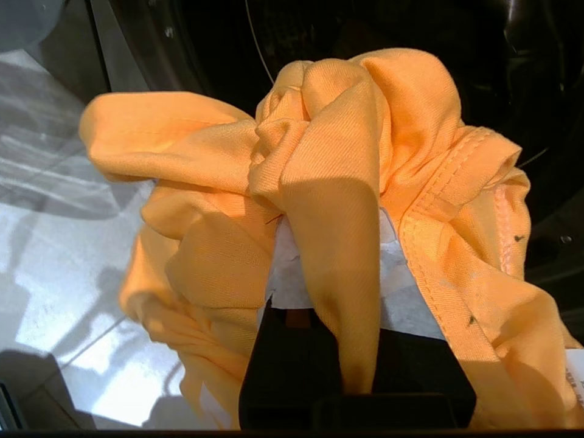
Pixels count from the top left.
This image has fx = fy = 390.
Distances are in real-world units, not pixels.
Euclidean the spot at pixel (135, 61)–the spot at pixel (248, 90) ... 0.156 metres.
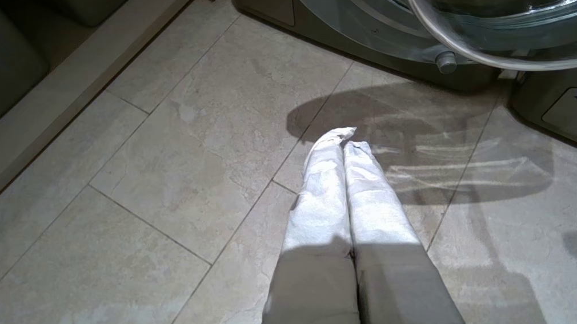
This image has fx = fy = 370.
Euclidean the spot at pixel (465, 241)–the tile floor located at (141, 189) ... 0.649 metres.
